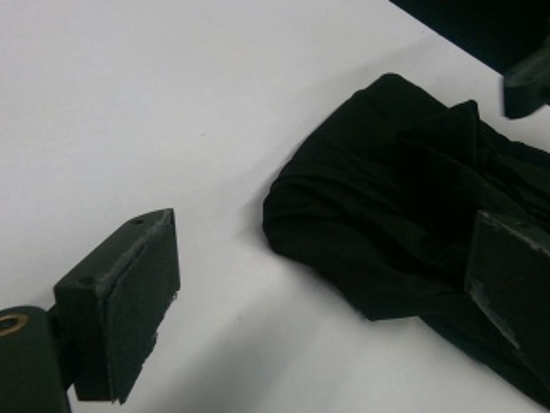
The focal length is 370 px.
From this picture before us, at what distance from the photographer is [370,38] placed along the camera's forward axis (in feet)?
1.180

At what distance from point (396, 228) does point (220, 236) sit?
3.10 inches

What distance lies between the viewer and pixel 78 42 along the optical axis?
21.6 centimetres

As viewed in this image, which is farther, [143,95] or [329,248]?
[143,95]

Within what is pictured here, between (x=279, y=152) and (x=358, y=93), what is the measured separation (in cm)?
9.9

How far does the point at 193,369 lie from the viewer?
127 mm

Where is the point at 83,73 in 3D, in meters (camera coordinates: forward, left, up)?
(0.201, 0.102, 0.071)

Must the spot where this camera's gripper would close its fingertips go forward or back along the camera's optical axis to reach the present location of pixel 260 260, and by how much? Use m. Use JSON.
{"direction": "forward", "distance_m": 0.050}

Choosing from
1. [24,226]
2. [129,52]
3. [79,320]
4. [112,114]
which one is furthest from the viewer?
[129,52]

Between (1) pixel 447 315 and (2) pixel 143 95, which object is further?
(2) pixel 143 95

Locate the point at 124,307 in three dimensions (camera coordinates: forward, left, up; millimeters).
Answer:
(70, 28, -19)

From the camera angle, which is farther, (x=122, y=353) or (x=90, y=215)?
(x=90, y=215)

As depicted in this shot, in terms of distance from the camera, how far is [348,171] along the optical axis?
0.661 feet

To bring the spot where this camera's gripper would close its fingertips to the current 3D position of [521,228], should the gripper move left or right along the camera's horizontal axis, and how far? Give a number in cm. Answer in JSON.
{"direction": "right", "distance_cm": 4.0}

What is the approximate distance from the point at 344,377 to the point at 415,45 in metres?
0.364

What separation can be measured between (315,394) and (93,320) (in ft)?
0.316

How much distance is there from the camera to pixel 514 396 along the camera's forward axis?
157 mm

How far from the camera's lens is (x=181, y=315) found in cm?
13.7

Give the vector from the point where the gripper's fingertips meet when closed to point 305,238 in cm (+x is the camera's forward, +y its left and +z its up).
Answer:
(5.3, 0.1, -0.8)

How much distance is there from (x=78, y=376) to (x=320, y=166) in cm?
14.9

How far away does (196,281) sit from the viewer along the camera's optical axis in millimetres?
147

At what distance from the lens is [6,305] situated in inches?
4.82

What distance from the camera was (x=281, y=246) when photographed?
6.48 inches

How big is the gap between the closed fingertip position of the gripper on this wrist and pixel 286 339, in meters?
0.055

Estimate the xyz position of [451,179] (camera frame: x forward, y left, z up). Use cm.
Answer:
(20.6, -9.9, 1.5)

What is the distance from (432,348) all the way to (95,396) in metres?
0.139

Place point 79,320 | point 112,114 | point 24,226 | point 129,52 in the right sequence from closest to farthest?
point 79,320, point 24,226, point 112,114, point 129,52
